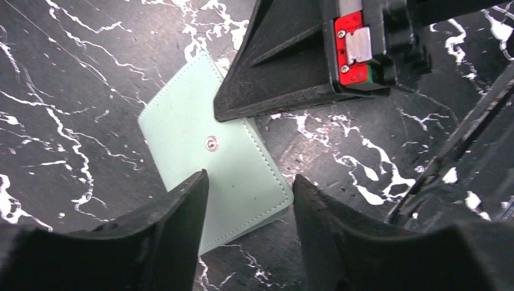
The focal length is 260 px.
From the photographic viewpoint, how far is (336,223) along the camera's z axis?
0.262 ft

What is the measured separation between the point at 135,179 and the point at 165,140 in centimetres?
5.8

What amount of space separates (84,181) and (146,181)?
4.8 cm

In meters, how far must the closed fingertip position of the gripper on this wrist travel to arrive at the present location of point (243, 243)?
0.087

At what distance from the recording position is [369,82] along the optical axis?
7.7 cm

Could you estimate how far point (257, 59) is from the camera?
12.3 cm

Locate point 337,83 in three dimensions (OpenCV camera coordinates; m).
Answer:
(0.027, -0.020, 0.082)

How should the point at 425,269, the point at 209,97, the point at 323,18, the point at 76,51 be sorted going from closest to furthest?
the point at 425,269 < the point at 323,18 < the point at 209,97 < the point at 76,51

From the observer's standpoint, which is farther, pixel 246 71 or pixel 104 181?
pixel 104 181

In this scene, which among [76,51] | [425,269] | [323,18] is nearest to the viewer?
[425,269]

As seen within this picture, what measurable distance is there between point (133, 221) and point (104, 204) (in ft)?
0.493

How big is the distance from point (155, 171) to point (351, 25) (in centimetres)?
17.7

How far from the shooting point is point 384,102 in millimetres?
216

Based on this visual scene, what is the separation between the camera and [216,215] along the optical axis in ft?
0.497

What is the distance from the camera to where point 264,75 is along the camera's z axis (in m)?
0.122

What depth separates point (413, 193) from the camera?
0.221m

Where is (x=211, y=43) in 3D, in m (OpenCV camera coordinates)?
(-0.032, -0.082, 0.206)

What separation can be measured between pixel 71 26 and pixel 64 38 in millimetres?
11

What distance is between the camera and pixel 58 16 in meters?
0.199

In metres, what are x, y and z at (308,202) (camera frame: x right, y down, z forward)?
(0.024, 0.023, 0.110)

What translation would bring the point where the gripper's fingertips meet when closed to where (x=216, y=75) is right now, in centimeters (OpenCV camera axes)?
(-1.9, -6.0, 0.4)

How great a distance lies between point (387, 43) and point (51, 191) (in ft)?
0.798

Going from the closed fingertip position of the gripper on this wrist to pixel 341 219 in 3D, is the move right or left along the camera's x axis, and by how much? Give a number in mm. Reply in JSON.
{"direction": "right", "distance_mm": 31}

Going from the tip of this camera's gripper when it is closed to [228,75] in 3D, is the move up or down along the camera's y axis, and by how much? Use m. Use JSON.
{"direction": "up", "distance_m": 0.055}

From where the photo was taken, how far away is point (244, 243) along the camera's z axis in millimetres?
213

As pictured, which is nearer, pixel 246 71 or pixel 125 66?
pixel 246 71

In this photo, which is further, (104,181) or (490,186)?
(490,186)
